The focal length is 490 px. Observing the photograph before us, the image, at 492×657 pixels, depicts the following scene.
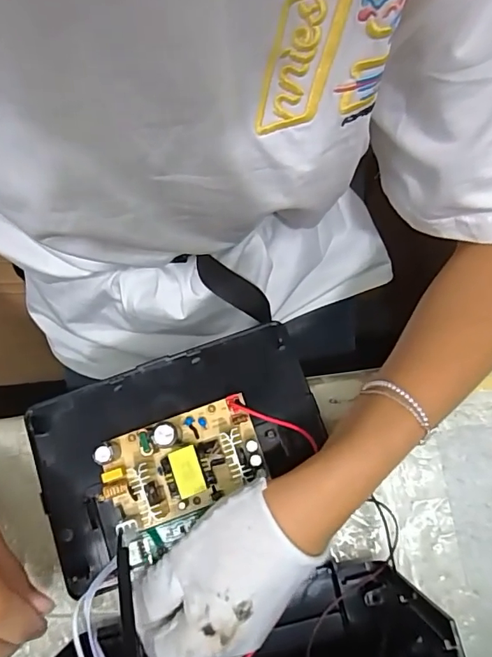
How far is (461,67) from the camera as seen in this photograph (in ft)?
0.802

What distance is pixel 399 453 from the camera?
0.266 m

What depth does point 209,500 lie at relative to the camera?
312 mm

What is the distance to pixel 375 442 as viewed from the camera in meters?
0.258

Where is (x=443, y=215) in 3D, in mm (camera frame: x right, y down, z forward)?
(127, -72, 314)

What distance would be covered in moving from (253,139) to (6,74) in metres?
0.121

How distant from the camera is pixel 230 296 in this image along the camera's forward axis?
1.388 feet

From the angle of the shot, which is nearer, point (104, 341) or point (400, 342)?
point (400, 342)

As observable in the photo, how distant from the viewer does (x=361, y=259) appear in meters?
0.526

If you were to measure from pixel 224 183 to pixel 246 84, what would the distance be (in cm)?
6.3

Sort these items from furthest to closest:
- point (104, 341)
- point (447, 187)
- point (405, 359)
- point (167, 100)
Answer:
1. point (104, 341)
2. point (405, 359)
3. point (447, 187)
4. point (167, 100)

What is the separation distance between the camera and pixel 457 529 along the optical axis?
0.327m

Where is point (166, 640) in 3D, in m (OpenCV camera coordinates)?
(-0.041, 0.160, 0.252)

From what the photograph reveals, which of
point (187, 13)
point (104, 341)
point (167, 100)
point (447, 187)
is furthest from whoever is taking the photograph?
point (104, 341)

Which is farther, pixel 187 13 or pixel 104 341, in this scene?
pixel 104 341

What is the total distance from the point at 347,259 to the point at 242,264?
0.457ft

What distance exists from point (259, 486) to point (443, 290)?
0.181 m

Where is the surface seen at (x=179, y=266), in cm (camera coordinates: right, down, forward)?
(-5.8, -5.5, 43.0)

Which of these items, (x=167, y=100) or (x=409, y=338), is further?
(x=409, y=338)

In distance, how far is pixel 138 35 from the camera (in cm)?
21.5

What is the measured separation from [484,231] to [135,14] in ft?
0.767

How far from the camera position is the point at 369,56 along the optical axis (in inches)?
9.22

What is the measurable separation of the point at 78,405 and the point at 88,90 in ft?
0.661
